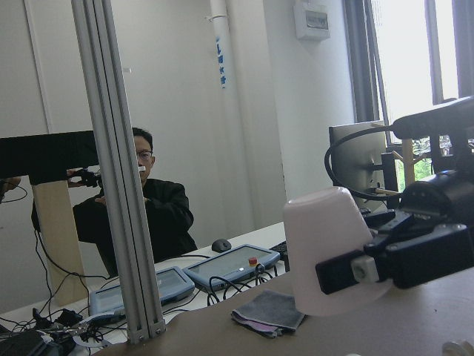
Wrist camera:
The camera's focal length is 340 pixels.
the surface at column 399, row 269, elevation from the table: 239 mm
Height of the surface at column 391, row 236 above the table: 254 mm
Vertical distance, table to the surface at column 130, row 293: 92 mm
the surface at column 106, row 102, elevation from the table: 434 mm
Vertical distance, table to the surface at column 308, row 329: 0 mm
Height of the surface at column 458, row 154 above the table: 308 mm
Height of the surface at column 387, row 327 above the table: 0 mm
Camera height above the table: 345 mm
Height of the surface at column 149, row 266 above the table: 132 mm
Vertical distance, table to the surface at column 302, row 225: 268 mm
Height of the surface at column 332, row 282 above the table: 226 mm
